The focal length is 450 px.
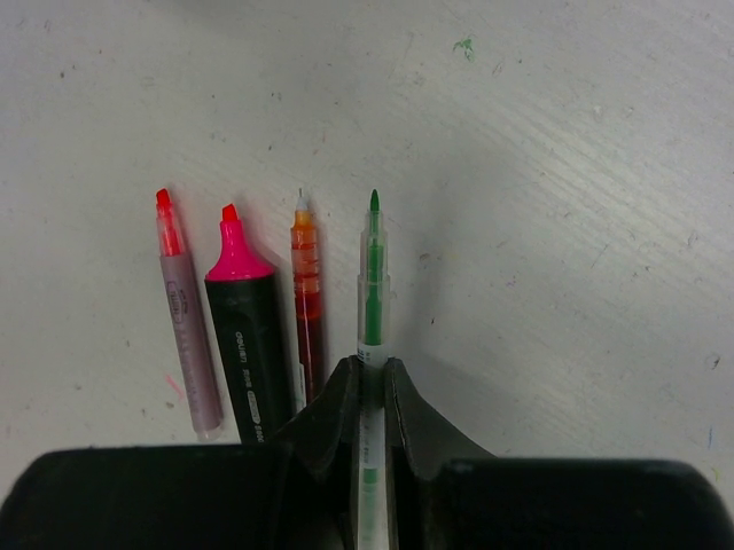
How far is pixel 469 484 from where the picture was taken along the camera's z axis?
0.037m

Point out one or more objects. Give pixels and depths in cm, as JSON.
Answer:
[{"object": "pink-and-black highlighter", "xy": [243, 344], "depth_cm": 17.0}, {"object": "orange pen", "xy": [305, 298], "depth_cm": 16.7}, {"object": "green pen", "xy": [373, 275], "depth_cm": 14.8}, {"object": "counter", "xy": [574, 172], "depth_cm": 14.4}, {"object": "slim pink pen", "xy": [184, 332], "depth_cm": 18.1}]

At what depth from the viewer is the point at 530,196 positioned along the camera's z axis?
14.9 centimetres

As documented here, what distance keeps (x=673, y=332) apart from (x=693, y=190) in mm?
46

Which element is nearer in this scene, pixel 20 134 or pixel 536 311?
pixel 536 311

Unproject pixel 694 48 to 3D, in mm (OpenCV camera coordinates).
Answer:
(93, -68, 130)

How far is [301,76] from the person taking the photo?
0.517ft

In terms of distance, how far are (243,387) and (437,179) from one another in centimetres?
10.7

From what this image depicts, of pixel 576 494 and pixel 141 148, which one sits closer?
pixel 576 494

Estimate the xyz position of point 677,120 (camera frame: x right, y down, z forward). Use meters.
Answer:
(0.091, -0.049, 0.135)

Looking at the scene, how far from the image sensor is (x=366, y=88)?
153 millimetres

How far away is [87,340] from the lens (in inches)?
8.07

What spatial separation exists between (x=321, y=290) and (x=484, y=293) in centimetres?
6.1

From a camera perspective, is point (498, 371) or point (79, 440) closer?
point (498, 371)

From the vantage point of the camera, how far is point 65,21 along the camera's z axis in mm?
174

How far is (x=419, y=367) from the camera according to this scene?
6.73 inches

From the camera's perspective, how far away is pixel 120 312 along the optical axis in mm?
197

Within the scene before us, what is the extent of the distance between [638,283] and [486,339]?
53 millimetres
